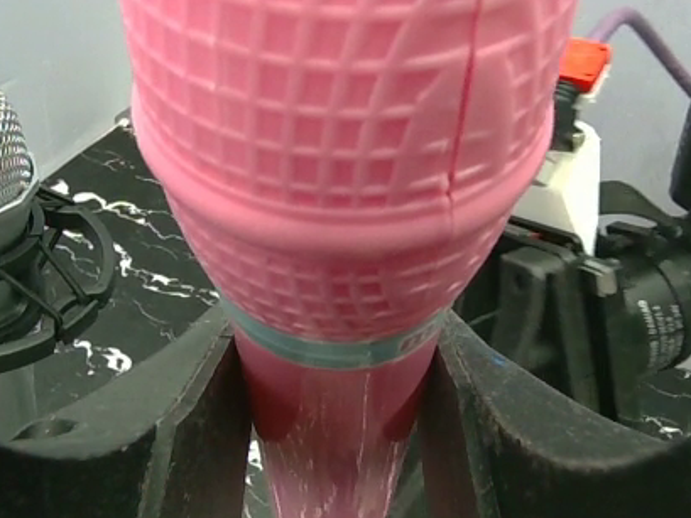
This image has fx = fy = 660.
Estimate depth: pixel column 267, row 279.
approximately 2.9 inches

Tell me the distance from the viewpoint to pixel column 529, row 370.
approximately 9.5 inches

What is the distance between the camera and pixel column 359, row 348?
approximately 3.4 inches

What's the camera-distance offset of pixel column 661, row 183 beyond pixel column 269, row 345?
approximately 17.9 inches

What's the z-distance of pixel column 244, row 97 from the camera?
approximately 2.2 inches

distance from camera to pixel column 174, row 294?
approximately 23.7 inches

